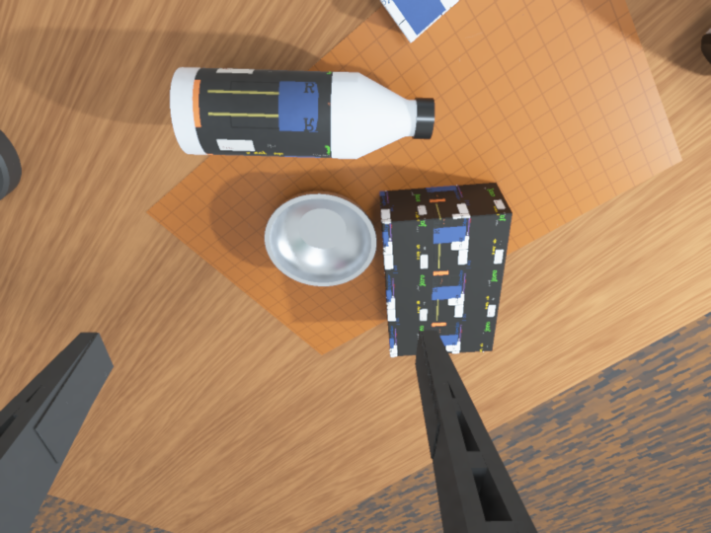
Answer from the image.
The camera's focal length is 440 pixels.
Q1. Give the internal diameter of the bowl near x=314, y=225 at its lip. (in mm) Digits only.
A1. 94

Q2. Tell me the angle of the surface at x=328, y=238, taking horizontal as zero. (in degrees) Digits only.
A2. 0

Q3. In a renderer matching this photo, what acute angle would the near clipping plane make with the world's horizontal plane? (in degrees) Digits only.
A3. 38

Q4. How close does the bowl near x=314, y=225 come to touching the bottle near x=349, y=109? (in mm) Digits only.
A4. 38

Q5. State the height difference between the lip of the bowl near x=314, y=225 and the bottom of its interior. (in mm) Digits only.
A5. 24

